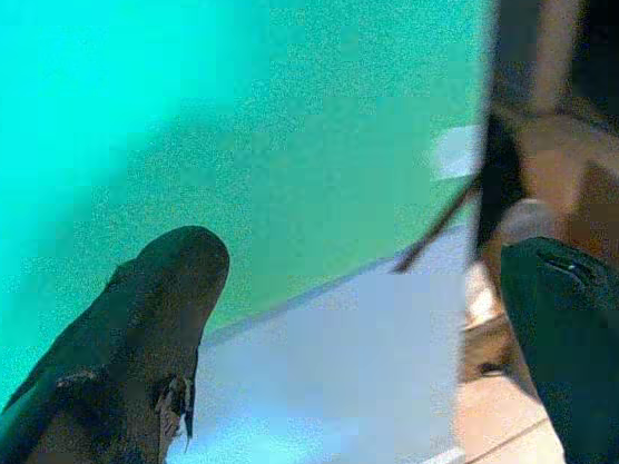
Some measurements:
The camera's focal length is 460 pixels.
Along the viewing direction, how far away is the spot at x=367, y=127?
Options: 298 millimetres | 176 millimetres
298 millimetres
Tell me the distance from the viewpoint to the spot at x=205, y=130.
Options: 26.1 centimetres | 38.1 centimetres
26.1 centimetres
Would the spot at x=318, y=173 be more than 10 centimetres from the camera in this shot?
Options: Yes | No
Yes
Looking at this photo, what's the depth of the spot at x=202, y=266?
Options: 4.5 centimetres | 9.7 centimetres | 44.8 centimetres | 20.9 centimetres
9.7 centimetres
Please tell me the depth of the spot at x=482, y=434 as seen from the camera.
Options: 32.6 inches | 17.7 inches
32.6 inches
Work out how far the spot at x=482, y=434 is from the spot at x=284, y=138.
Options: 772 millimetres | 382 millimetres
772 millimetres
